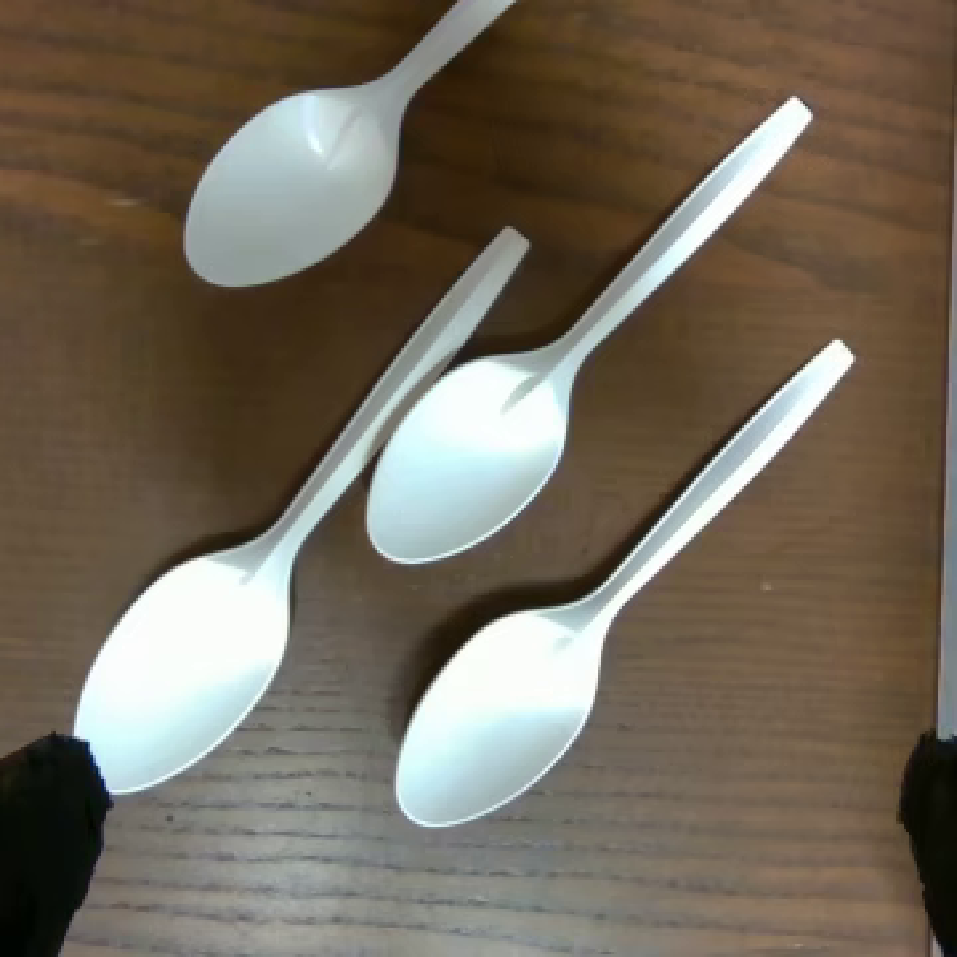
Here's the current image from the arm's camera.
Query: Verify: TCP axis passes within 40mm of the thin white utensil handle at (x=740, y=461). (Y/N)
Result: N.
Query: Verify: TCP axis passes within 30mm of the spoon at (x=474, y=450). (Y/N)
Result: Y.
Query: How far ahead along the tool axis is the thin white utensil handle at (x=740, y=461) from the TCP, in millimeters?
Result: 140
Query: Is the spoon at (x=474, y=450) still farther away than 310mm along the line the tool tip is pointing? (Y/N)
Result: N.
